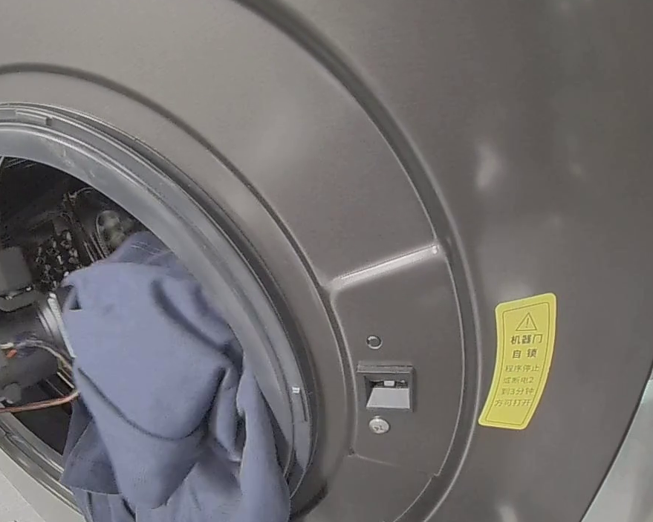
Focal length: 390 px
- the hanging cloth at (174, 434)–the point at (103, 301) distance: 77 millimetres
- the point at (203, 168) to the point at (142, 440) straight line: 128 millimetres
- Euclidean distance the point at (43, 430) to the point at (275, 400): 279 millimetres
